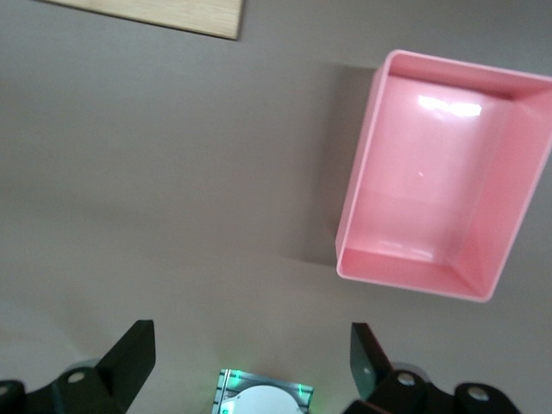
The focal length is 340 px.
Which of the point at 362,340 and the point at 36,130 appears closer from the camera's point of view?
the point at 362,340

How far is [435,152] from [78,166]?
61.0cm

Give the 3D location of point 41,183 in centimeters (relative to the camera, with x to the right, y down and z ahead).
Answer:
(-42.1, -4.5, 58.9)

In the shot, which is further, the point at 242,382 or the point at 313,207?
the point at 242,382

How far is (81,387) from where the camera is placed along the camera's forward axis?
0.327ft

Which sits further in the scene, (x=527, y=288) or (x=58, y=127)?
(x=527, y=288)

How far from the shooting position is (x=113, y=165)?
1.885 feet

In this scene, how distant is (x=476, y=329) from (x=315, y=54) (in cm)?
58.0

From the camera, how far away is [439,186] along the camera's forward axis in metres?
0.562

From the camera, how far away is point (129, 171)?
57.6 cm

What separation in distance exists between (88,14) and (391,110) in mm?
496

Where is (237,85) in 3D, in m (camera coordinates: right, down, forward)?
(-0.065, -0.196, 0.532)

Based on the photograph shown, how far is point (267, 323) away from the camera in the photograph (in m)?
0.648

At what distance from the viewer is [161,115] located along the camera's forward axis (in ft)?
1.799

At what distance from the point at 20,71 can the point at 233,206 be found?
0.408 metres

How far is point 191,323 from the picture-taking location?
0.655m

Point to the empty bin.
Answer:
(355, 208)

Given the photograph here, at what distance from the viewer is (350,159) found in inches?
21.87
